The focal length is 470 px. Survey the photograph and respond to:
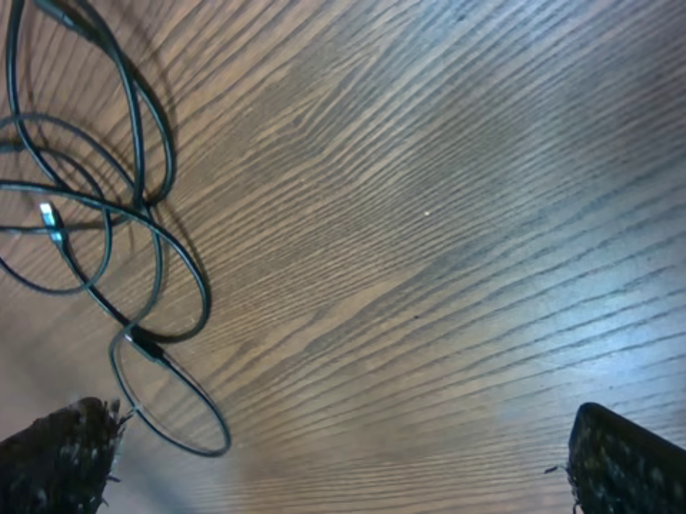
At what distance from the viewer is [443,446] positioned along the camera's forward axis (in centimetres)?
28.0

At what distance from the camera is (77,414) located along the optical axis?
0.270 ft

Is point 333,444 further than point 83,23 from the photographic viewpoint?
Yes

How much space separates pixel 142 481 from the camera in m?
0.514

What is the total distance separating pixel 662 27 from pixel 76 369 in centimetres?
50.6

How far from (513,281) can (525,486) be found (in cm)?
13.8

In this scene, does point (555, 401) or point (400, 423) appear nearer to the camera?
point (555, 401)

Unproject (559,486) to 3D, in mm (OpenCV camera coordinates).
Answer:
(121, 128, 256)

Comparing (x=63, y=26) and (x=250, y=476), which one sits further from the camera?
(x=250, y=476)

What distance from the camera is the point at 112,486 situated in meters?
0.565

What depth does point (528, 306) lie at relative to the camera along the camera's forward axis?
0.694 feet

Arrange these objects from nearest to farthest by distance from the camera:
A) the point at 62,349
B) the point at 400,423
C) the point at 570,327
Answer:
the point at 570,327 → the point at 400,423 → the point at 62,349

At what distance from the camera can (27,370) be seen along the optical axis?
505 millimetres

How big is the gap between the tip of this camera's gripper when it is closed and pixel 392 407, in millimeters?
199

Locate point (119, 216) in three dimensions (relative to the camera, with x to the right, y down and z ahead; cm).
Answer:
(-14.8, -2.7, 30.7)

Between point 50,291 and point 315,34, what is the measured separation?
335mm

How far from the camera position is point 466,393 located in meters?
0.253

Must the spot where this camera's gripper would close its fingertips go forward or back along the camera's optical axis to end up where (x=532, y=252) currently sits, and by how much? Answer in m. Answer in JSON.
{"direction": "forward", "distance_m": 0.104}

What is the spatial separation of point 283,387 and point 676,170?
0.255 meters

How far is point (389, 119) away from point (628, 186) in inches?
3.80

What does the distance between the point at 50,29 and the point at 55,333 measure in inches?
11.25

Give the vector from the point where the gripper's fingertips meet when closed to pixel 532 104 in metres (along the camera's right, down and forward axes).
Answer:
(0.070, -0.091, 0.077)

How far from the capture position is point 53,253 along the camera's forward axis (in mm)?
366

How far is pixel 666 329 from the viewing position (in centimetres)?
19.0

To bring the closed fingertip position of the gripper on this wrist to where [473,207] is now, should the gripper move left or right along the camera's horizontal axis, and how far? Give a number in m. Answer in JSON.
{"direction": "right", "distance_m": 0.056}

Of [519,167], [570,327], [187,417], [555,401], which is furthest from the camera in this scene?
[187,417]

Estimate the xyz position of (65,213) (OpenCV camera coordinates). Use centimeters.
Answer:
(-20.0, -3.1, 33.4)
